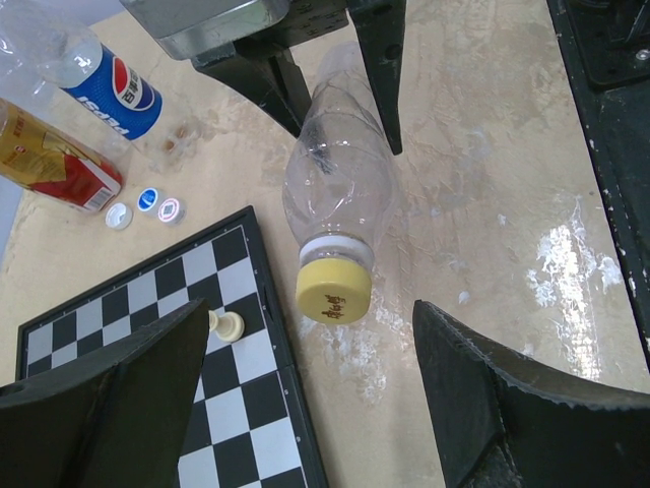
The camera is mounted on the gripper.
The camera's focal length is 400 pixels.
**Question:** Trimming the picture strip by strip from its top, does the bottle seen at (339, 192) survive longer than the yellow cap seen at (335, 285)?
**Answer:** No.

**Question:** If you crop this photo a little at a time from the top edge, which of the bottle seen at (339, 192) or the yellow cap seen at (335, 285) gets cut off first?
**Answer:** The bottle.

